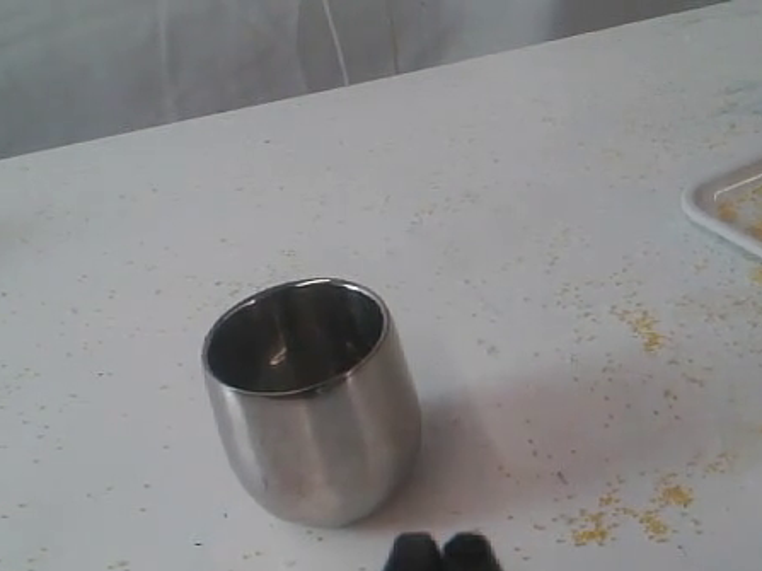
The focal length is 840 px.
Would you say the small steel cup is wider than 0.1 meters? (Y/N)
N
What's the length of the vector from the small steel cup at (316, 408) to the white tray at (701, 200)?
0.292 meters
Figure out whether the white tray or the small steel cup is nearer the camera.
the small steel cup
